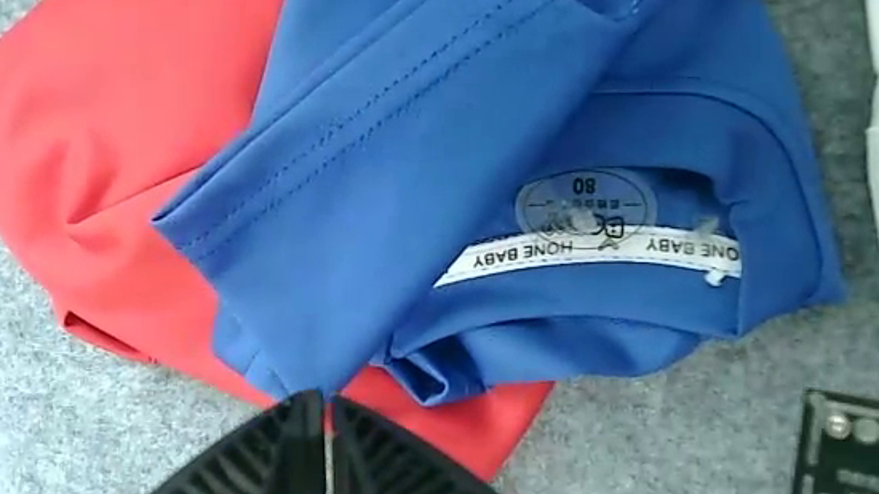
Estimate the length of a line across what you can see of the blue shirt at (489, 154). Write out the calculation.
Real size ≈ 15.1 cm
Edges: (221, 154), (812, 154)
Size in the image = 812 − 221 = 591 px
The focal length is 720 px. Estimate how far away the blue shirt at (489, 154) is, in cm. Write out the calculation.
Distance = focal length × real size / size in the image = 720 × 15.1 / 591 = 18.4 cm
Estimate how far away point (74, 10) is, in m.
0.209
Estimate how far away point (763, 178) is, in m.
0.186
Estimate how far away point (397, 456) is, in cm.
11.5
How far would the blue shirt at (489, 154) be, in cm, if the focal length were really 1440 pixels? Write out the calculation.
Distance = focal length × real size / size in the image = 1440 × 15.1 / 591 = 36.8 cm
